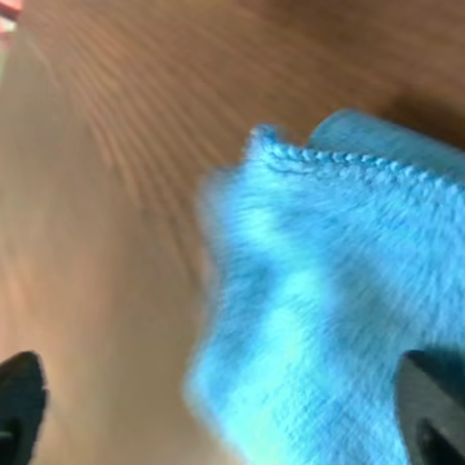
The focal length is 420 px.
fingertips to the blue cloth at (x=393, y=249), forward component along the gripper's pointing direction only?

Roughly 3.1 cm.

So if I just push forward from here, do I pass within 3 cm of the blue cloth at (x=393, y=249)?

Nope.

